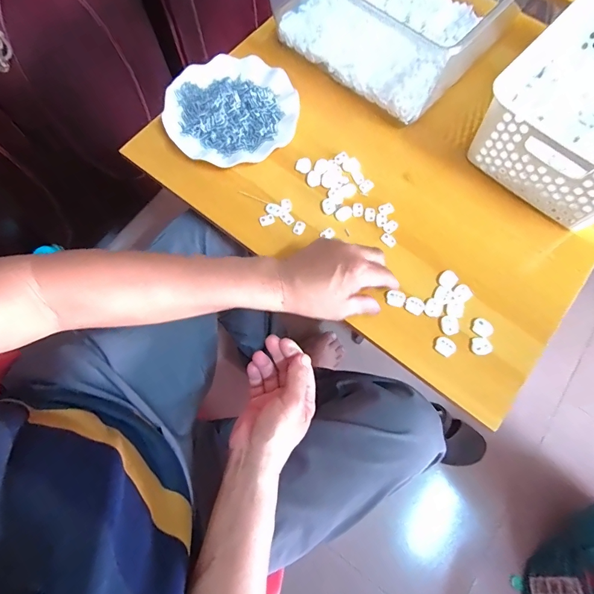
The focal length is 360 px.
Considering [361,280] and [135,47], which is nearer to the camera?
[361,280]

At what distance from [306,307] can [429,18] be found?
49.7cm

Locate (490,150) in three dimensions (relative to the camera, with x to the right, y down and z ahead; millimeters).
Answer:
(243, -183, 455)

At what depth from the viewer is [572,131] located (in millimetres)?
489

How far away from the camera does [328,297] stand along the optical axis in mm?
367

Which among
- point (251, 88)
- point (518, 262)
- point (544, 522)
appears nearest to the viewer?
point (518, 262)

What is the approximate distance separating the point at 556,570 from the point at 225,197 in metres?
0.940

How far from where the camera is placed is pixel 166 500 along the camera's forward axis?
1.191 feet

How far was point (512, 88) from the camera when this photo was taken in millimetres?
484

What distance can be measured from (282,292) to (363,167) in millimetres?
242

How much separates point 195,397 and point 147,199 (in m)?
0.736

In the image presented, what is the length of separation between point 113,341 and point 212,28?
0.708 meters

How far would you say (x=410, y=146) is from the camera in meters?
0.506

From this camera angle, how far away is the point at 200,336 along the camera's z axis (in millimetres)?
532

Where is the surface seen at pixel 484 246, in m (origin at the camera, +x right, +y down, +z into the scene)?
(0.242, -0.065, 0.469)

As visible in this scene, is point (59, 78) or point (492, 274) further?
point (59, 78)

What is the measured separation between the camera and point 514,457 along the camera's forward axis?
2.925ft

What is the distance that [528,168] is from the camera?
43.2 cm

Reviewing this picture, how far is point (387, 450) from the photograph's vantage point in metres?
0.385

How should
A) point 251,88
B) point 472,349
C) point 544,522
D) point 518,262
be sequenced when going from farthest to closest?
point 544,522
point 251,88
point 518,262
point 472,349

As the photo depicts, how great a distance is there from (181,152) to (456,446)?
31.32 inches

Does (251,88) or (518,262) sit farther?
(251,88)

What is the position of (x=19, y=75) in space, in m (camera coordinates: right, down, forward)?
(-0.456, -0.365, 0.595)
